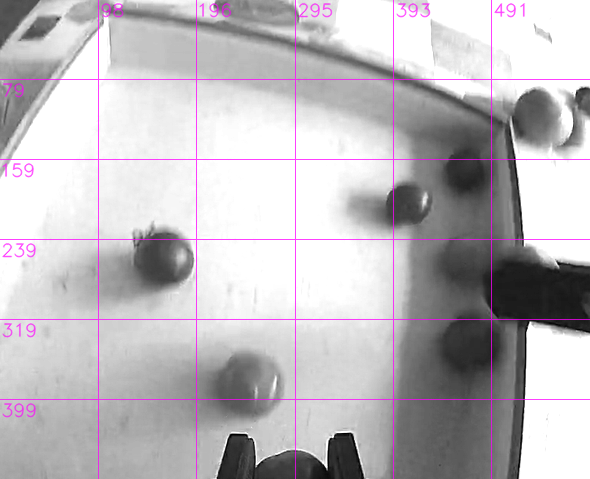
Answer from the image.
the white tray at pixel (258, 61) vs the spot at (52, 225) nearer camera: the spot at (52, 225)
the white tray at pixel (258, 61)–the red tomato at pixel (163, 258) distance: 11.5 centimetres
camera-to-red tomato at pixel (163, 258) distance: 15.8 centimetres
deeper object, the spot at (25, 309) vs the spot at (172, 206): the spot at (172, 206)
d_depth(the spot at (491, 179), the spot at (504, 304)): 9.1 centimetres
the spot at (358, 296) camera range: 18.6 centimetres
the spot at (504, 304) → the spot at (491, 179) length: 11.0 centimetres
